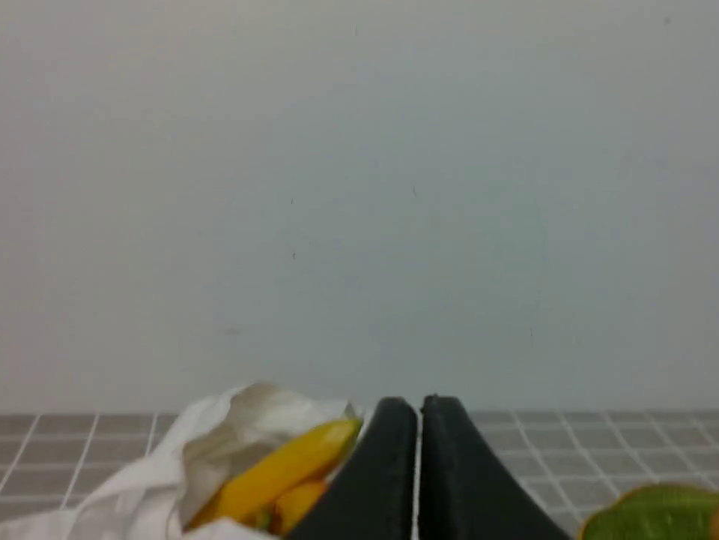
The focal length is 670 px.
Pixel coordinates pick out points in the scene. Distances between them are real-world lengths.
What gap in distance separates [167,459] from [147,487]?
0.86 inches

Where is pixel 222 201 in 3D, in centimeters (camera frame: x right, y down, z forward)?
(-11.0, -5.5, 55.7)

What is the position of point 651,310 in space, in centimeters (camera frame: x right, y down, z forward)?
(28.8, 4.0, 65.1)

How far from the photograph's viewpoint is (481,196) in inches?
22.97

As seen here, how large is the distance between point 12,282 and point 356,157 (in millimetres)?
291

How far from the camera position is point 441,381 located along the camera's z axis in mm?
650

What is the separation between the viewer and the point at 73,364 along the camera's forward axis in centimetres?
59.4

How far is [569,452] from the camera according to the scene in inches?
23.76

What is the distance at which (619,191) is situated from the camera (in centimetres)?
59.9

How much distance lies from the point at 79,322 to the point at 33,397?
0.08 m

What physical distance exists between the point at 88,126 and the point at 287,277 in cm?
19.1

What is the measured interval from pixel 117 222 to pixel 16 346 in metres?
0.14

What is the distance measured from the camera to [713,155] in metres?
0.60

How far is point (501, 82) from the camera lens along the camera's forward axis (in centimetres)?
55.0

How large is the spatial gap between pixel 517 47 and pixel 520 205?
13.4 cm

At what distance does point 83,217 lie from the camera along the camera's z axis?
54.8 centimetres

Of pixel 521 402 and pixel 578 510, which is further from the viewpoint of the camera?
pixel 521 402

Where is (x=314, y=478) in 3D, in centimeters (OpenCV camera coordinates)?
(-2.9, 13.3, 43.5)

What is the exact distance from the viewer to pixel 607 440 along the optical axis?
0.63 m
